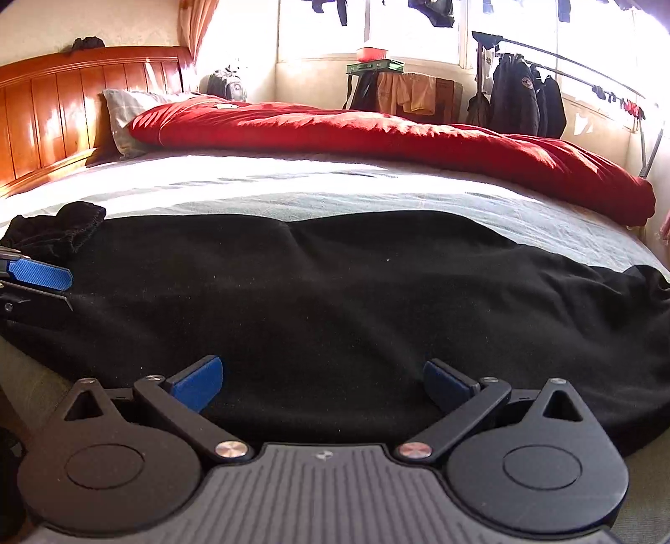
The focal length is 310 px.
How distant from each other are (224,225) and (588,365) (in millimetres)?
333

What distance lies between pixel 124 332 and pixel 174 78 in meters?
1.74

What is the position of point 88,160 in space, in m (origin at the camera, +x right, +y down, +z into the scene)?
(-0.996, -0.531, 0.946)

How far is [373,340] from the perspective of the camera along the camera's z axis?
0.17m

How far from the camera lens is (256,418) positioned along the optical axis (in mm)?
131

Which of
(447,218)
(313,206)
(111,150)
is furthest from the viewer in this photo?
(111,150)

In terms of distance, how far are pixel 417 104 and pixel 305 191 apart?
5.085 feet

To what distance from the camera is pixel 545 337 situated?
0.559ft

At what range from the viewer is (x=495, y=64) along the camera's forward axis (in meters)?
1.36

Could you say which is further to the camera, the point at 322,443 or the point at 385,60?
the point at 385,60

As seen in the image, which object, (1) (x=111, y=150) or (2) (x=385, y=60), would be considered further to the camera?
(2) (x=385, y=60)

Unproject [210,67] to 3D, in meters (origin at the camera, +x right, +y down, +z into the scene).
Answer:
(-0.751, -1.426, 1.555)

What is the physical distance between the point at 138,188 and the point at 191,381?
1.811 ft

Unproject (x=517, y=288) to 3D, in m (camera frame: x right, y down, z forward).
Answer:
(0.148, 0.001, 0.209)

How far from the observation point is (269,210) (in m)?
0.36

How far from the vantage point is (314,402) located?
0.461 ft

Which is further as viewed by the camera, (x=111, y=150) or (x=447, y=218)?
(x=111, y=150)

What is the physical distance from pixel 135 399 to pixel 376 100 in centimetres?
199.0

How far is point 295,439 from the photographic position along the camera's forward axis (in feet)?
0.41

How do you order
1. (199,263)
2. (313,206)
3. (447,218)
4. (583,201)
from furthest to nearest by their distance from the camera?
(583,201), (313,206), (447,218), (199,263)

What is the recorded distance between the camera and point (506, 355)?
0.16 m

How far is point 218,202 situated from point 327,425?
35.2cm

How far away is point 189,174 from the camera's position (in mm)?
574
